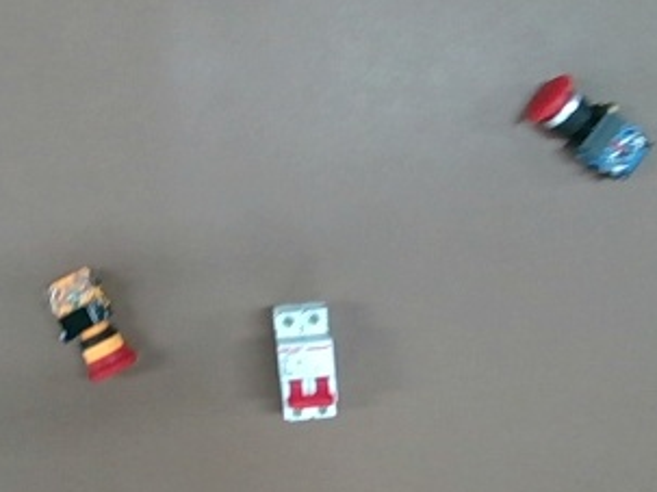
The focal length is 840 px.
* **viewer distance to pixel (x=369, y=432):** 63 centimetres
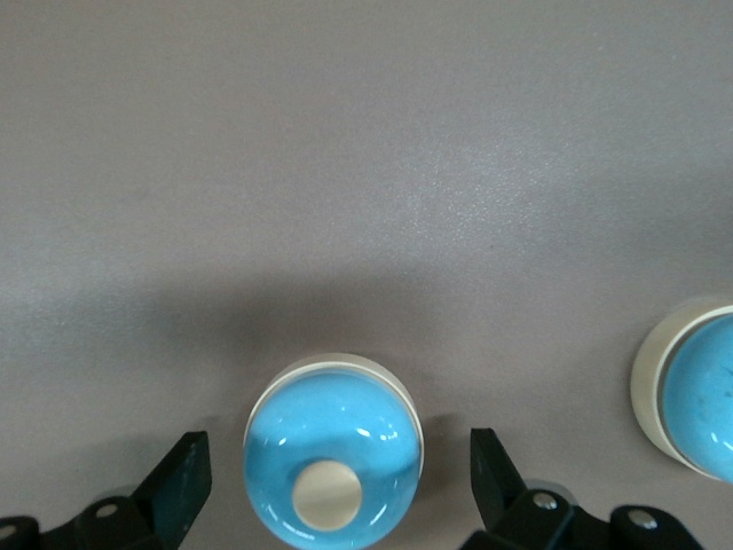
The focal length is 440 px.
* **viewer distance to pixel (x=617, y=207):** 16 centimetres
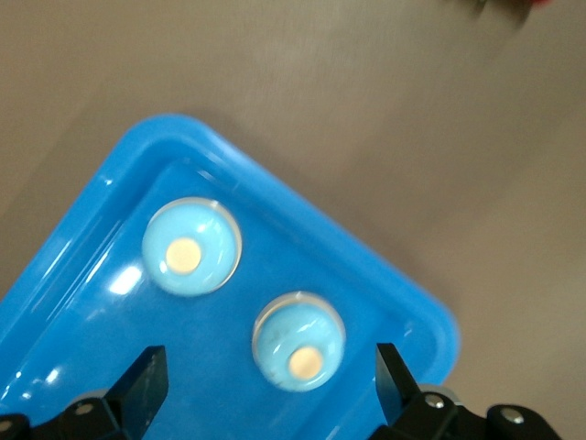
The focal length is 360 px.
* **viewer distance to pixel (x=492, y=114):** 26 centimetres
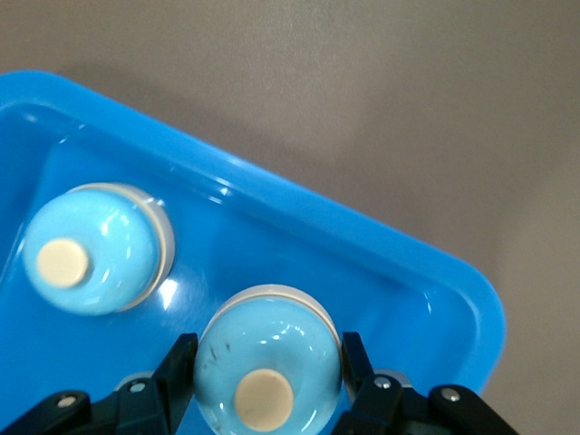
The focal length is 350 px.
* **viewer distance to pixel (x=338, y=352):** 14 centimetres
